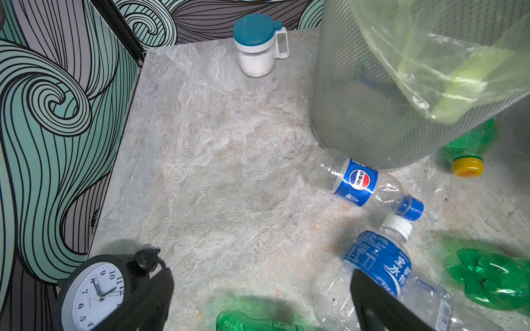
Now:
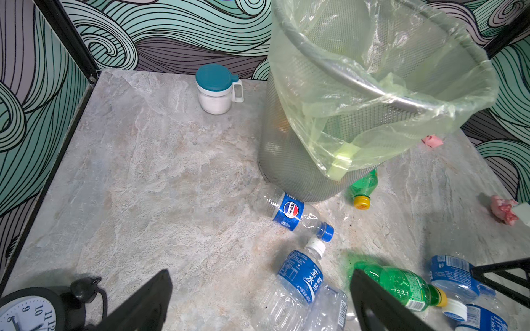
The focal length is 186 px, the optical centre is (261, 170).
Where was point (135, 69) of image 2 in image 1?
[175, 43]
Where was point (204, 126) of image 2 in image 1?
[246, 92]
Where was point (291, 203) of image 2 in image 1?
[360, 171]
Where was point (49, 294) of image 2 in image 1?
[117, 261]
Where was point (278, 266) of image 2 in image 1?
[343, 248]
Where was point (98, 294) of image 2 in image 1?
[159, 264]
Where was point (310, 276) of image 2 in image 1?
[395, 266]
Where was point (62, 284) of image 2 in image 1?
[130, 253]
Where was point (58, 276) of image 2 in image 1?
[126, 245]
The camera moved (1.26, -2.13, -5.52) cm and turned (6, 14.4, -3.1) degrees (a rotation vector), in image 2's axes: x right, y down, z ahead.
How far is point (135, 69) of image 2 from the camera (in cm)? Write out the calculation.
In image 1: (175, 43)
Lens distortion: small, but non-square pixels can throw off triangulation
Estimated depth ≈ 53.5 cm
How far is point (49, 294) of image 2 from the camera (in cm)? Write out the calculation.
In image 1: (117, 261)
Lens distortion: small, but non-square pixels can throw off triangulation
Estimated depth ≈ 24.4 cm
